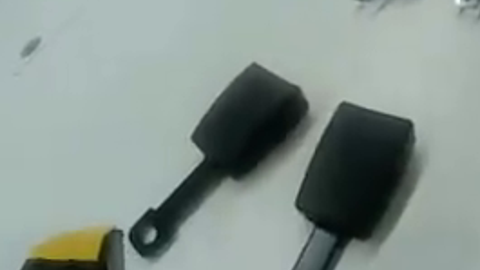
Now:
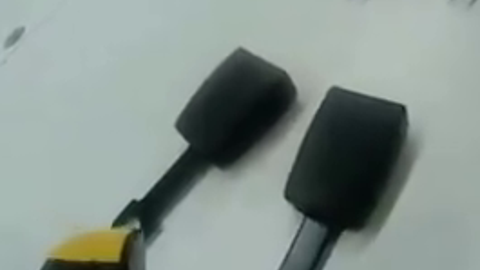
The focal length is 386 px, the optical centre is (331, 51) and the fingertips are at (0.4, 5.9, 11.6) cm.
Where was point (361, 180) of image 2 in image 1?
[369, 192]
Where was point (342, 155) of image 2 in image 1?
[351, 168]
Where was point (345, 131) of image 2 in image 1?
[353, 145]
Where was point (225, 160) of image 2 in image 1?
[239, 171]
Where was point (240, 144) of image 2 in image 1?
[253, 156]
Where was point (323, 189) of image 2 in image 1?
[332, 200]
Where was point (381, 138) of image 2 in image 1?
[388, 152]
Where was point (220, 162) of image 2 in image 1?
[234, 173]
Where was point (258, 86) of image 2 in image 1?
[271, 100]
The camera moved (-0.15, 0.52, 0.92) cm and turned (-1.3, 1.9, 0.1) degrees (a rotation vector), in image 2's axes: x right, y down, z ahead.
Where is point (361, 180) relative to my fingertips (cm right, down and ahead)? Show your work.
Match in image 1: (369, 192)
Lens distortion: small
Corrected for the turn = (369, 192) rotated by (1.3, -1.9, -0.1) degrees = (356, 182)
Shift in x = 356 - 361 = -5 px, too small to triangulate
Depth ~ 19.5 cm
Right of the camera ~ 1.6 cm
Down from the camera ~ 6.8 cm
Offset = (right, down, depth) - fingertips = (1.6, 6.8, 19.5) - (0.4, 5.9, 11.6) = (1.2, 0.9, 7.9) cm
Would closing now pinch that exact spot? no
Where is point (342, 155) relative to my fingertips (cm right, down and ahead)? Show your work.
Match in image 1: (351, 168)
Lens distortion: small
Corrected for the turn = (351, 168) rotated by (1.3, -1.9, -0.1) degrees = (338, 158)
Shift in x = 338 - 342 = -4 px, too small to triangulate
Depth ~ 20.3 cm
Right of the camera = (x - centre x) * depth / focal length = (342 - 331) * 20.3 / 386 = 0.6 cm
Down from the camera = (y - centre y) * depth / focal length = (155 - 51) * 20.3 / 386 = 5.5 cm
Offset = (right, down, depth) - fingertips = (0.6, 5.5, 20.3) - (0.4, 5.9, 11.6) = (0.2, -0.4, 8.7) cm
Would closing now pinch that exact spot? no
